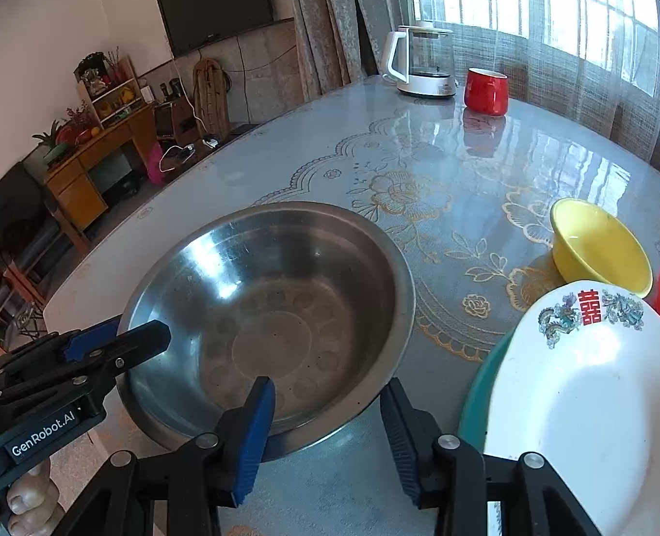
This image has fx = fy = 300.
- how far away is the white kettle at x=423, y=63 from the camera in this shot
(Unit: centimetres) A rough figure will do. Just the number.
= 53
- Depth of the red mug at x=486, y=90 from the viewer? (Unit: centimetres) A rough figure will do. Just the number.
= 43
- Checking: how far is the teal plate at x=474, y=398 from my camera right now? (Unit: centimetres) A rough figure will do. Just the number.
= 14
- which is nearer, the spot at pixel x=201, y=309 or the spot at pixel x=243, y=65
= spot at pixel x=201, y=309
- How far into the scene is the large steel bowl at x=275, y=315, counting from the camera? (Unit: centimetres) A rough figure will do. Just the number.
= 20
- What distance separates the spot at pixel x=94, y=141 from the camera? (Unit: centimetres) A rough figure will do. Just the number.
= 172
